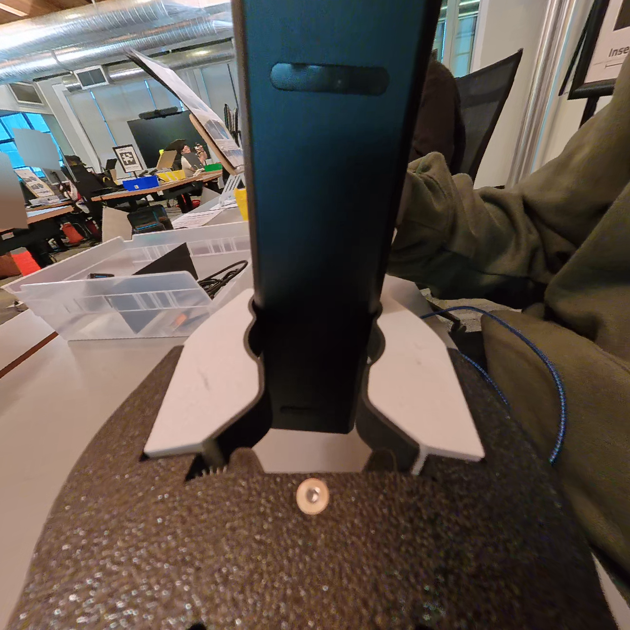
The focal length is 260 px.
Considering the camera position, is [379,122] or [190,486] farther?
[379,122]

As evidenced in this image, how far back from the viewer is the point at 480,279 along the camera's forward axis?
302 millimetres

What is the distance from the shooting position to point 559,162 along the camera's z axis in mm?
271

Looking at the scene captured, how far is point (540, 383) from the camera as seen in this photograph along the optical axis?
0.203 meters

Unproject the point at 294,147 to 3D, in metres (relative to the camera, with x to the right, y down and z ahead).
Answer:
(-0.006, -0.048, 0.075)

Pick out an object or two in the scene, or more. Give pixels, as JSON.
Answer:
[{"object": "clear plastic tray", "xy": [112, 300]}]

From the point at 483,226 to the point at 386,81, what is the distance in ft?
0.877

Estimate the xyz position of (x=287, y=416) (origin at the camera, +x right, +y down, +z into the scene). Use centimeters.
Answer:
(-1.4, 5.1, 13.3)

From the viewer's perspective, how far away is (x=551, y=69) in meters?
2.575

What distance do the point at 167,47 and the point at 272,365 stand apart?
724.1 cm

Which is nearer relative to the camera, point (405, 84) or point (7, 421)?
point (405, 84)

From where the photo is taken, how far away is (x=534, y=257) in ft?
0.959

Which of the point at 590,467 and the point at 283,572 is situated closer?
the point at 283,572

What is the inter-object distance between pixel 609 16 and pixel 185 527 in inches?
35.13

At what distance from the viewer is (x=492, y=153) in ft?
10.912

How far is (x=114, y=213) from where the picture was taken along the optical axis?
287.5 cm

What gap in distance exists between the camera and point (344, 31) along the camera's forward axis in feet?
0.203

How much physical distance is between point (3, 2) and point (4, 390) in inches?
274.32
